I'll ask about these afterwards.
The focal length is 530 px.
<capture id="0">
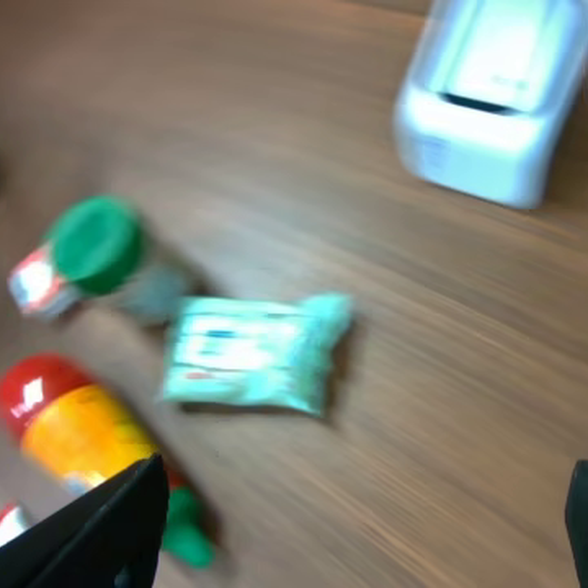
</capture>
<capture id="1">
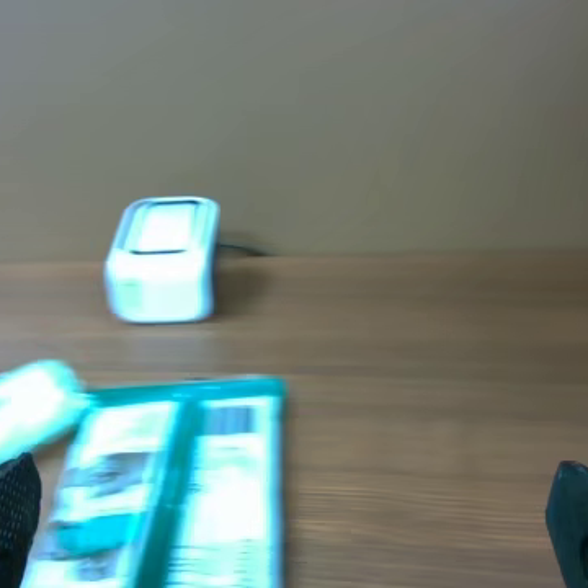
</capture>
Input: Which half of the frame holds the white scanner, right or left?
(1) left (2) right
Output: 1
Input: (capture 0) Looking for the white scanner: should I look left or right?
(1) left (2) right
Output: 2
